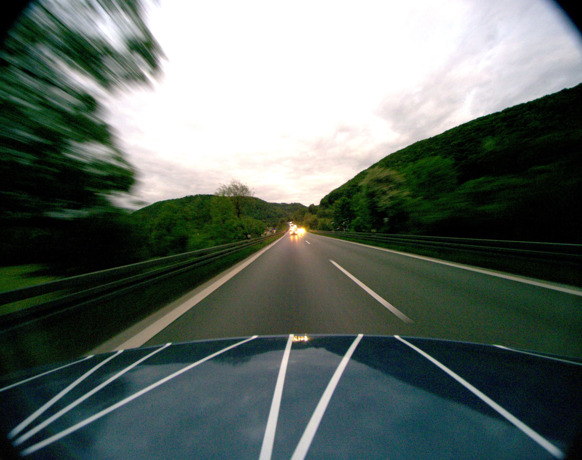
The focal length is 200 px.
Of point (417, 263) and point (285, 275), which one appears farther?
point (417, 263)

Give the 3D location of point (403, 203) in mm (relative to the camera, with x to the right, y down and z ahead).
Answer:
(11014, -2871, 20246)

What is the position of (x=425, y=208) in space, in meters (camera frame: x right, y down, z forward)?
(11.28, -2.05, 17.28)

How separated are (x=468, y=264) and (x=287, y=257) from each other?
8.27 meters

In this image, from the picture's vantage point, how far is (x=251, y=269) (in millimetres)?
8938

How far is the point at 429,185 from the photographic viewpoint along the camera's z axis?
2982cm

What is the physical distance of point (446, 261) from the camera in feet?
28.2

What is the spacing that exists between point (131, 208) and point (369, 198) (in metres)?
21.7

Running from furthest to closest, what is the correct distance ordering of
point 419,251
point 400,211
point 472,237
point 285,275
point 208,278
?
1. point 400,211
2. point 472,237
3. point 419,251
4. point 285,275
5. point 208,278

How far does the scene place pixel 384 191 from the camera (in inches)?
890

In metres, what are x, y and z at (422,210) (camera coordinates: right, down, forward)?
(10.79, -1.81, 16.92)

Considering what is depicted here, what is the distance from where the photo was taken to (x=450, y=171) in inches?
975

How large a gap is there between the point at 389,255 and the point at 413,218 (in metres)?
6.33

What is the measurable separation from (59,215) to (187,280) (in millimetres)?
6426

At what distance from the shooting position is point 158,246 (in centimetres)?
6226

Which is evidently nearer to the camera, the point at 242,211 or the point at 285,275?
the point at 285,275

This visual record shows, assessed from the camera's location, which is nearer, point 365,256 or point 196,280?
point 196,280

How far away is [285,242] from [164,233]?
45855mm

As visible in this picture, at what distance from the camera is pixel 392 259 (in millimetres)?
10027

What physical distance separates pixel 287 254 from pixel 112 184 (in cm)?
1045

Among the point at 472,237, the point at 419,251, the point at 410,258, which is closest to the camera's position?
the point at 410,258

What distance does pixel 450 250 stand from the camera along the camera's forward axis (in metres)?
8.68

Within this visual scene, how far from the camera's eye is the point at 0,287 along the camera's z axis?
3548 centimetres
